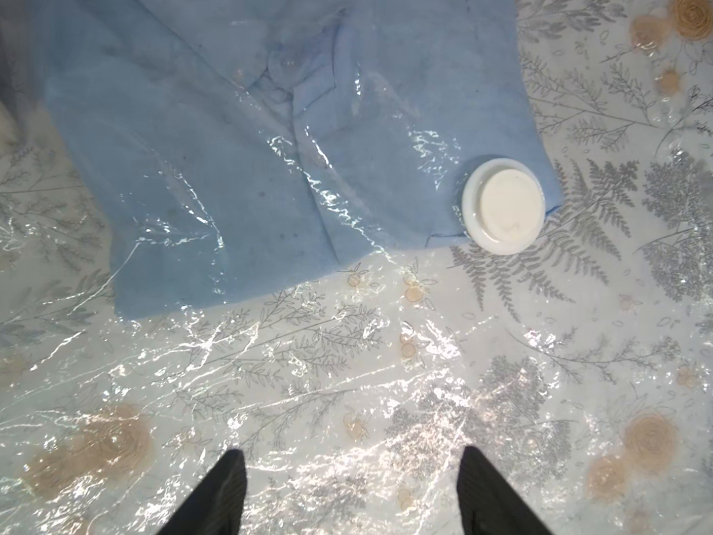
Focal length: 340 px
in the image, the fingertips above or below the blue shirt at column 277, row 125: below
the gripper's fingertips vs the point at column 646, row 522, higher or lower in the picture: higher
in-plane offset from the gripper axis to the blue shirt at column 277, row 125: 5 cm to the left, then 7 cm up
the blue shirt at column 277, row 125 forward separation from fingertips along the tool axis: 19 cm
